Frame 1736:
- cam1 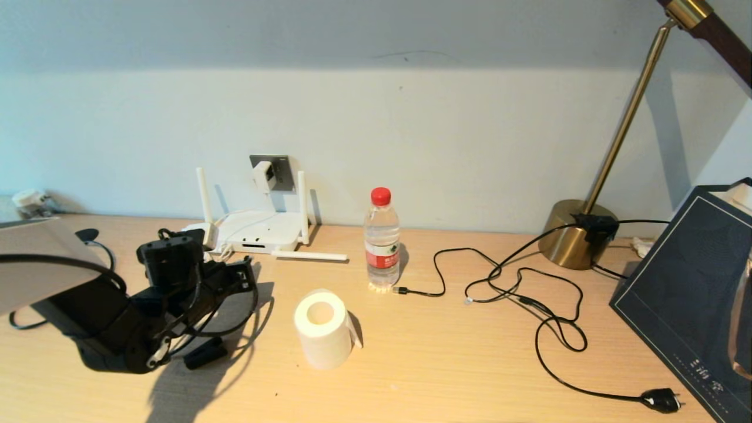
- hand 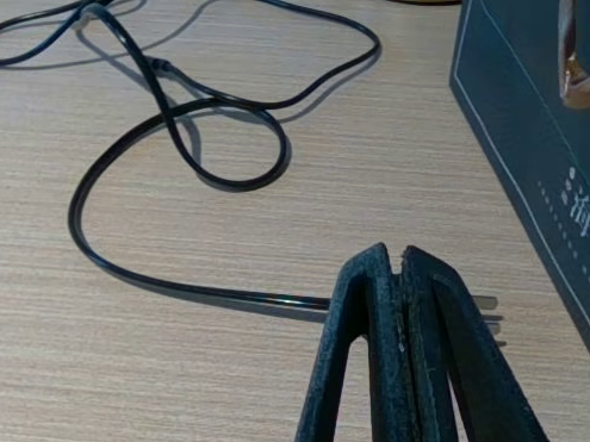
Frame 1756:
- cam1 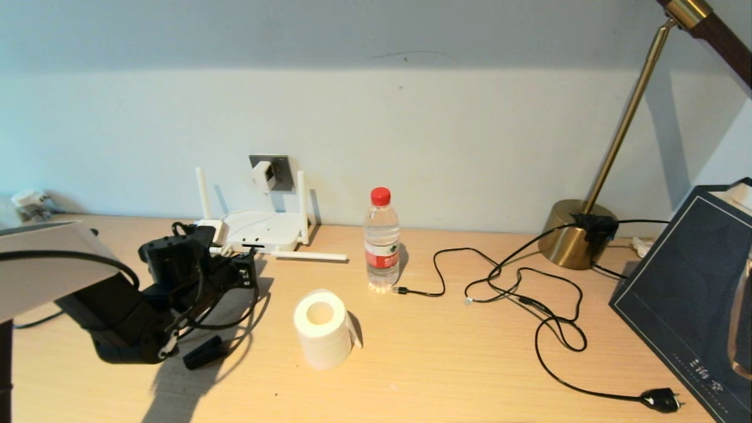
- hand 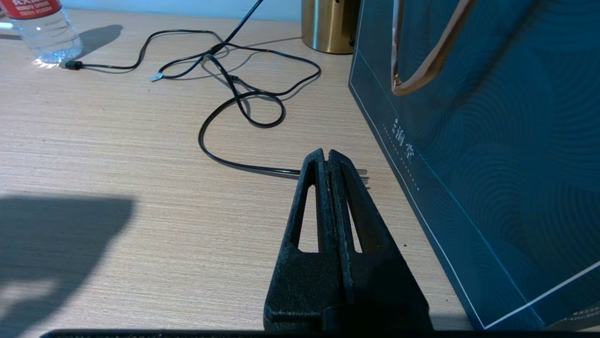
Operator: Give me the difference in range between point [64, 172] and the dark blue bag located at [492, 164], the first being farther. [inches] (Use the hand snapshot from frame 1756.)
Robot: 4.9 in.
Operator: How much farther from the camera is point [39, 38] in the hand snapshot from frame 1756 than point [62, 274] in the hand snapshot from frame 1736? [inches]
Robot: 3.6 in.
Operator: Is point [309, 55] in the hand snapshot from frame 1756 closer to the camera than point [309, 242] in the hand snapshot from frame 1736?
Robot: No.
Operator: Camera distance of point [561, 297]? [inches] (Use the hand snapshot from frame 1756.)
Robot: 5.8 in.
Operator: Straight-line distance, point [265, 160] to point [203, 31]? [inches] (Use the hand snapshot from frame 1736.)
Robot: 4.9 in.
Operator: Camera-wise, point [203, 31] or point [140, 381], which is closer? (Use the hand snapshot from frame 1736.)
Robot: Point [140, 381].
